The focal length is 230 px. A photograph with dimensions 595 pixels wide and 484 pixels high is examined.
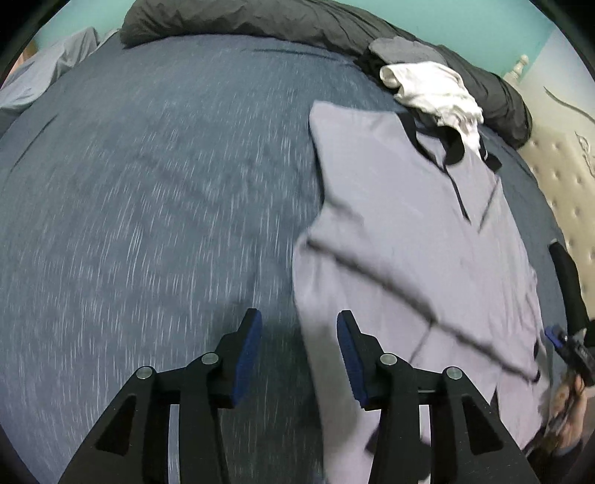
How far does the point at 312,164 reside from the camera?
0.791ft

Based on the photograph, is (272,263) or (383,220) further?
(383,220)

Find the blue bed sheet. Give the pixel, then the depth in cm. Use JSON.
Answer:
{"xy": [148, 185], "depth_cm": 17.9}

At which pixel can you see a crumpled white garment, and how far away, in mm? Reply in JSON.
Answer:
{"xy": [435, 89], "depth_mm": 364}

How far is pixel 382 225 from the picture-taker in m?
0.206

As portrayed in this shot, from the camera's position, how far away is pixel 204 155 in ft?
0.692

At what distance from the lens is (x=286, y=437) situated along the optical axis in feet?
0.411

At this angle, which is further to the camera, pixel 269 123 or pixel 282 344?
pixel 269 123

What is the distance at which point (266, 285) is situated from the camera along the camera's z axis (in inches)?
6.79

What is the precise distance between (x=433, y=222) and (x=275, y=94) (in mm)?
301

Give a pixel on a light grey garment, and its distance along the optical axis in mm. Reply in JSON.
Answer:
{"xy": [409, 242], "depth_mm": 212}

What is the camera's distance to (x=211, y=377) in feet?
0.222

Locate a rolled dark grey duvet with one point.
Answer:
(260, 18)

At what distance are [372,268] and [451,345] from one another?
0.124 m

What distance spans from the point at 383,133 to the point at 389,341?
11.20 inches

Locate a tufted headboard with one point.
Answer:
[558, 167]

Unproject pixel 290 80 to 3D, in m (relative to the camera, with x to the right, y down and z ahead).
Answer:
(-0.014, -0.315, 0.335)

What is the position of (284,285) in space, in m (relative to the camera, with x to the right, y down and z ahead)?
(-0.011, 0.027, 0.176)

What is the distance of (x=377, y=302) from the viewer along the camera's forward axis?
0.599 feet

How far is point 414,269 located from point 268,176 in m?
0.169

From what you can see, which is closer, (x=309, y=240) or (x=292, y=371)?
(x=292, y=371)

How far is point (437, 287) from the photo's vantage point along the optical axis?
0.201m
